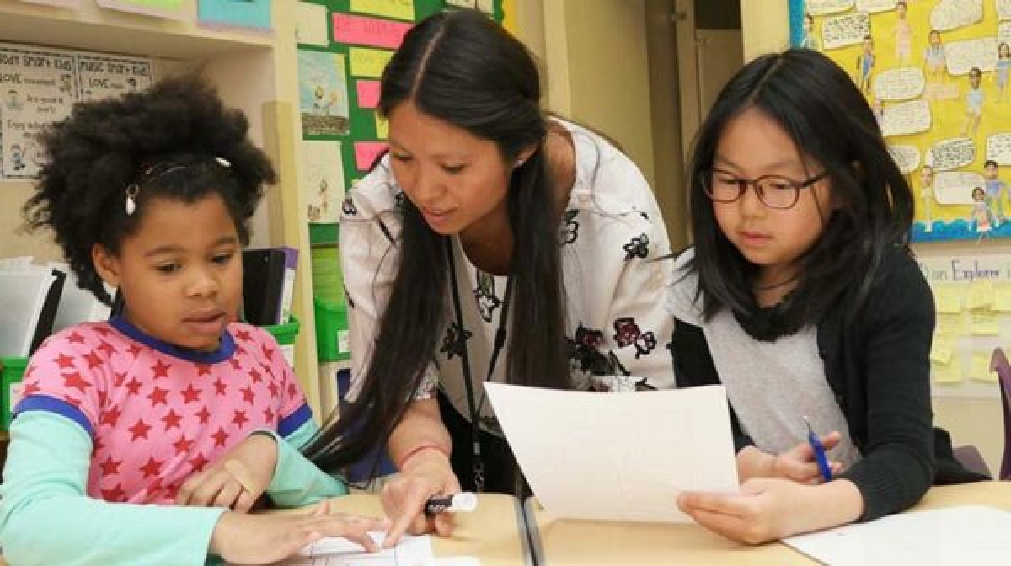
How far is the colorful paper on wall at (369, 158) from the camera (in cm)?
252.1
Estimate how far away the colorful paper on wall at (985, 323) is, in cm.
216.7
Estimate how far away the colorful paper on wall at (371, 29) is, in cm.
254.5
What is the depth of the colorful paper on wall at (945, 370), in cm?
221.3
